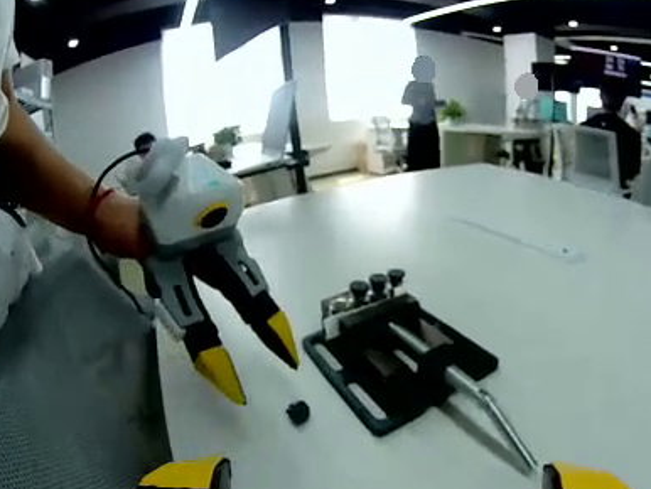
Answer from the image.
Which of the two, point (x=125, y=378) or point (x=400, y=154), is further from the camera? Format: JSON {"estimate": "point (x=400, y=154)"}
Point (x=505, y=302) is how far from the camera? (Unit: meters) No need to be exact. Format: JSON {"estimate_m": 0.4}
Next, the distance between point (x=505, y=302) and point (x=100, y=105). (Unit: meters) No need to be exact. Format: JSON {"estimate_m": 4.7}
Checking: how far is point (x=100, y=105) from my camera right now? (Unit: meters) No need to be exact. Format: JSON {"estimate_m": 3.5}
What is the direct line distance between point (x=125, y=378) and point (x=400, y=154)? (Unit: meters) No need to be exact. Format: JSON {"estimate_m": 4.5}
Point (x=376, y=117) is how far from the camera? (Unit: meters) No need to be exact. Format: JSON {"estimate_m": 4.6}
